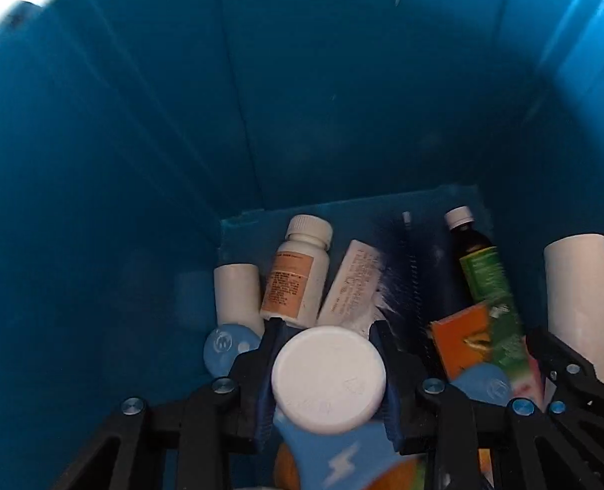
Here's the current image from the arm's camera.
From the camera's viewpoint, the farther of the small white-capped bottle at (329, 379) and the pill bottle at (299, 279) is the pill bottle.
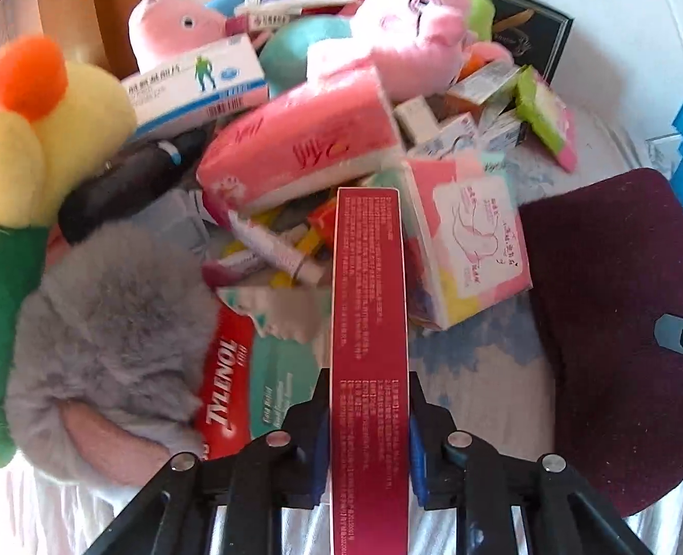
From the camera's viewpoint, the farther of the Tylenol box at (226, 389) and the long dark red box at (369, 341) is the Tylenol box.
